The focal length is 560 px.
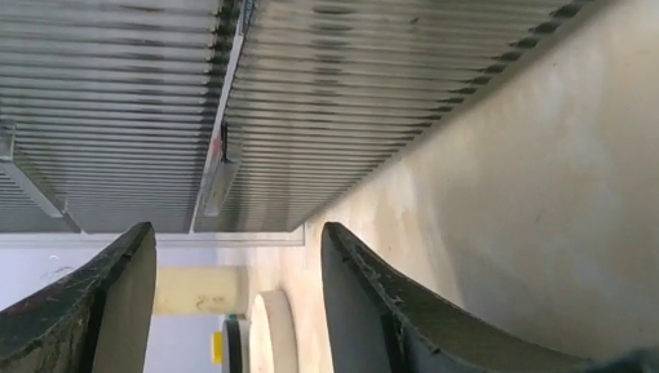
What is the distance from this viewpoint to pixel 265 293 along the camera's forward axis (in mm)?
334

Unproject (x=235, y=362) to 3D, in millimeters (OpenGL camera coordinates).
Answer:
(-64, -118, -377)

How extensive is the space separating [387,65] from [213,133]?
47 mm

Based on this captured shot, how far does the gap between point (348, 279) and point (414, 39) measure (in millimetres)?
47

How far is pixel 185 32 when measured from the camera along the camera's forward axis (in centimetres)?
8.6

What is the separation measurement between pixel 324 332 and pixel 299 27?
185mm

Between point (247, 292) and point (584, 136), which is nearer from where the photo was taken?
point (584, 136)

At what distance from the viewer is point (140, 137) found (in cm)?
12.9

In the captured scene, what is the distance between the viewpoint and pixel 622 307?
9.0cm

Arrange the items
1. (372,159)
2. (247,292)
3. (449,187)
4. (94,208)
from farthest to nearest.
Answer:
(247,292), (94,208), (372,159), (449,187)

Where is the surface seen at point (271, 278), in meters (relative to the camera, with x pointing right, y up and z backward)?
(-0.039, -0.061, -0.375)

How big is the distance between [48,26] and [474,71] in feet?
0.252

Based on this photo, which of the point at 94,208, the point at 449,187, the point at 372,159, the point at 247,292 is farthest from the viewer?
the point at 247,292

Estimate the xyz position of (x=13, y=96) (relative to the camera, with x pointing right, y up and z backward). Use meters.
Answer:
(-0.063, 0.018, -0.103)

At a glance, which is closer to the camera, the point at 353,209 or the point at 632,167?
the point at 632,167

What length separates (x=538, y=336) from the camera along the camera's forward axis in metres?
0.109

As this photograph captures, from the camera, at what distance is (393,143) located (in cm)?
15.3

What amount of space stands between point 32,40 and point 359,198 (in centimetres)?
13.8

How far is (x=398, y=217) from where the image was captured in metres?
0.171

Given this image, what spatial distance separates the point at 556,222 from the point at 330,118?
0.051 meters

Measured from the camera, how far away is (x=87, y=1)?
7.6cm

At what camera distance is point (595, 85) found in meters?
0.094
